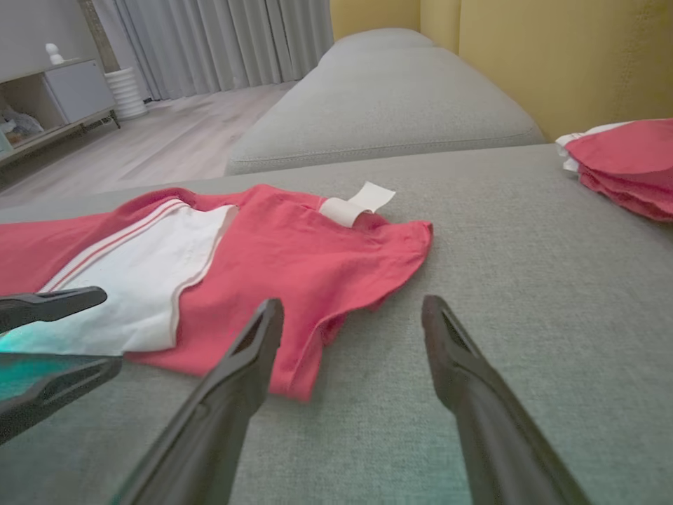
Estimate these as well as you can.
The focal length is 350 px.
The spot at (x=62, y=64) sits 2220 mm from the camera.
Comparing the spot at (x=141, y=132) with the spot at (x=662, y=144), the object at greater depth is the spot at (x=141, y=132).
Of the two, the spot at (x=422, y=197) and the spot at (x=627, y=118), the farther is the spot at (x=627, y=118).
The camera sees the spot at (x=432, y=116) at a depth of 571 mm.
The range from the camera to the spot at (x=16, y=98) is 2167 mm.
distance from the spot at (x=432, y=116) to the spot at (x=627, y=118) is roughly 268 mm
